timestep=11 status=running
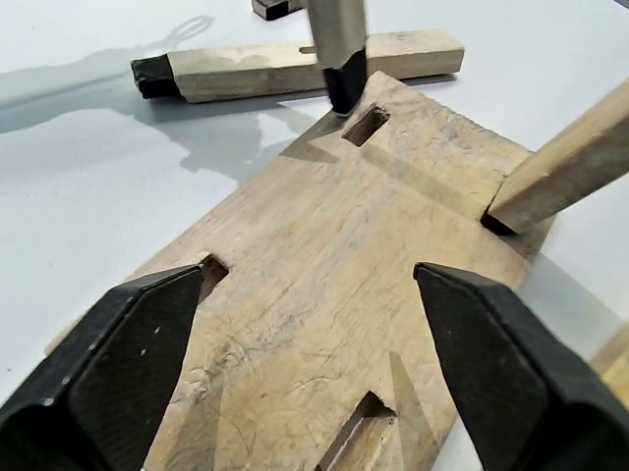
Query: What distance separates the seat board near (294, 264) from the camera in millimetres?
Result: 136
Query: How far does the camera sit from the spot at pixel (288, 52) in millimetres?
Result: 213
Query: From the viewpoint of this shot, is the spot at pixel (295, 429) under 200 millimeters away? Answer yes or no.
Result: Yes.
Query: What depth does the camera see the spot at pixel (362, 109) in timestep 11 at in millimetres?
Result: 185
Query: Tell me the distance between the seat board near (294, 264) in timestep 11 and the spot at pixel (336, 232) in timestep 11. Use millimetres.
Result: 26
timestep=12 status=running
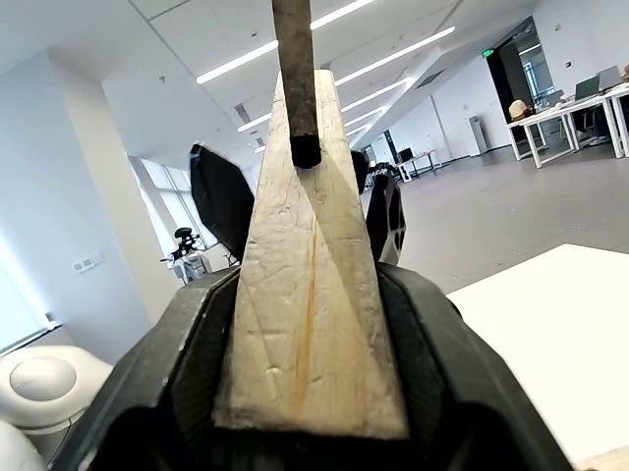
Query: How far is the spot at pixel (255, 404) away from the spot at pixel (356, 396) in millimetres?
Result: 21
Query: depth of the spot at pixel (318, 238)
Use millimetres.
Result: 86
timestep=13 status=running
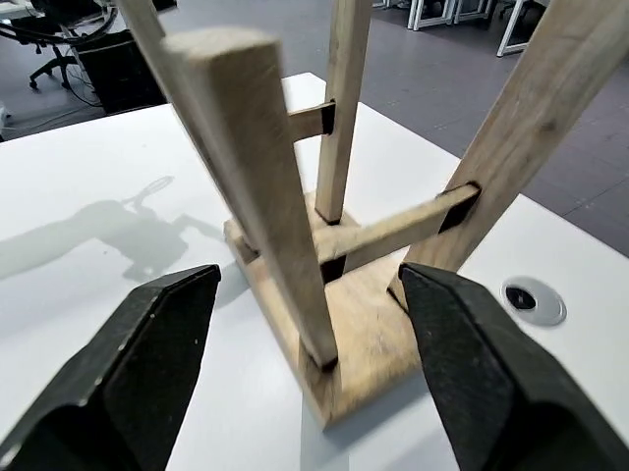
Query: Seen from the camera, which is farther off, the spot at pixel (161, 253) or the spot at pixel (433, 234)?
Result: spot at pixel (161, 253)
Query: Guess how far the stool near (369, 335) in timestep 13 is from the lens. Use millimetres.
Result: 242
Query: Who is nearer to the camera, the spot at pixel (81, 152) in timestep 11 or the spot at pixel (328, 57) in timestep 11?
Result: spot at pixel (328, 57) in timestep 11
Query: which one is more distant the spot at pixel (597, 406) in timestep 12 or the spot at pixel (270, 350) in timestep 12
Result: spot at pixel (597, 406) in timestep 12
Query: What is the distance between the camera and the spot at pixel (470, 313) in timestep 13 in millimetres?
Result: 63
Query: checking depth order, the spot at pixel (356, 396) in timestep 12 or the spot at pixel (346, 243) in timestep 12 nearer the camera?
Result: spot at pixel (356, 396) in timestep 12
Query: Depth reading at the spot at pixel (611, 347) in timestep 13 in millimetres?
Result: 261
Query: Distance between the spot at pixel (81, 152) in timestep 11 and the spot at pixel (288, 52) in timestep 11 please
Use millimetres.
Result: 155
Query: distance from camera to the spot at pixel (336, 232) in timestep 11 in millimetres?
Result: 144
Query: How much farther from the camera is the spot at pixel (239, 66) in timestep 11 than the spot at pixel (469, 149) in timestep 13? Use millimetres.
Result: 52
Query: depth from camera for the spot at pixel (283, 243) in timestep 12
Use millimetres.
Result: 86
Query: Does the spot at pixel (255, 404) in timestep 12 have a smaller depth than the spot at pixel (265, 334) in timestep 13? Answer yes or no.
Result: Yes.
